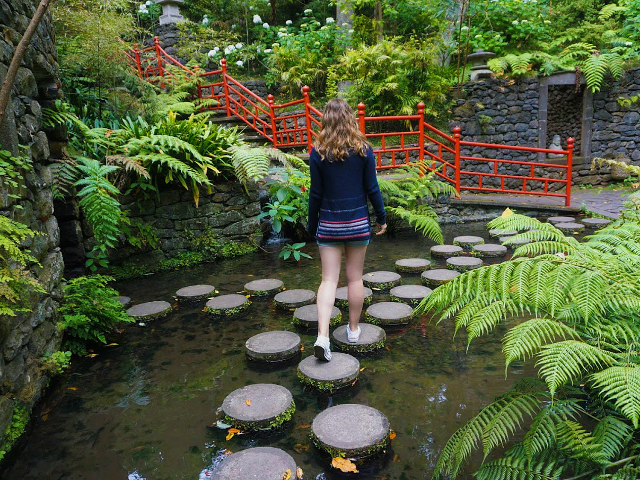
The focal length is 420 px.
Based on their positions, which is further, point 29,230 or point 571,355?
point 29,230

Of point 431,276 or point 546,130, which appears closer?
point 431,276

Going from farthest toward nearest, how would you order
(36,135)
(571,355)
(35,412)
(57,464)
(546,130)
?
(546,130) → (36,135) → (35,412) → (57,464) → (571,355)

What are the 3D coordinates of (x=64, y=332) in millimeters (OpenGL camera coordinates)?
(-1965, -714, -3266)

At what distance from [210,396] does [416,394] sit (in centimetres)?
130

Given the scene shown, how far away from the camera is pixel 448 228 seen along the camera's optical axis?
286 inches

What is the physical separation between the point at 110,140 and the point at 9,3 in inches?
97.6

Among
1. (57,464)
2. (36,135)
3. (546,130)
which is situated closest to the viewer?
(57,464)

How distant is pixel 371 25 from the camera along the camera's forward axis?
1171cm

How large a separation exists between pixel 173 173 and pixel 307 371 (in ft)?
11.3

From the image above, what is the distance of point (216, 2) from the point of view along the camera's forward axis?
13.4m

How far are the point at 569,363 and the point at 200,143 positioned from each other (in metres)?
5.09

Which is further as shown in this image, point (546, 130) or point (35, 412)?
point (546, 130)

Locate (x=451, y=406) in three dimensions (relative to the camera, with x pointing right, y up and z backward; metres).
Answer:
(0.78, -0.98, -2.49)

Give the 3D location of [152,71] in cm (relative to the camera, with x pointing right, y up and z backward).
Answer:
(-394, 398, -1000)

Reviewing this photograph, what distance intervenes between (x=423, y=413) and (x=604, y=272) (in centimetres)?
127

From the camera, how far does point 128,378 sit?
9.68 feet

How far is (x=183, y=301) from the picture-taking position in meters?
4.30

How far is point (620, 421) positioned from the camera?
1621mm

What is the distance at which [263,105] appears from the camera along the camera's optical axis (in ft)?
36.9

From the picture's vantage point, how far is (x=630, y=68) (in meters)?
9.88

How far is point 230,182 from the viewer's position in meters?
5.89

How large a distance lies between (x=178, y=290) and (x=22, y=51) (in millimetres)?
2597
